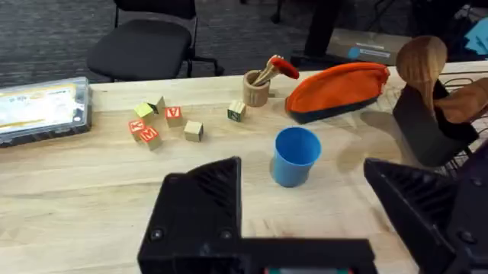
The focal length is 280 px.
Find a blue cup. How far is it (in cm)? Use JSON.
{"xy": [297, 143], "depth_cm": 49.5}
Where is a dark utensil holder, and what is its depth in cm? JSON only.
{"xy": [438, 139], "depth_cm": 46.3}
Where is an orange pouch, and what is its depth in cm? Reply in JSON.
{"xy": [343, 88], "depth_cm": 58.6}
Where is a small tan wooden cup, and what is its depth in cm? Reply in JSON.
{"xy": [255, 93], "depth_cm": 59.5}
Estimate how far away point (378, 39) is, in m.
2.002
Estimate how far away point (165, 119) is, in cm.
60.3
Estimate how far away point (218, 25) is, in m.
2.251
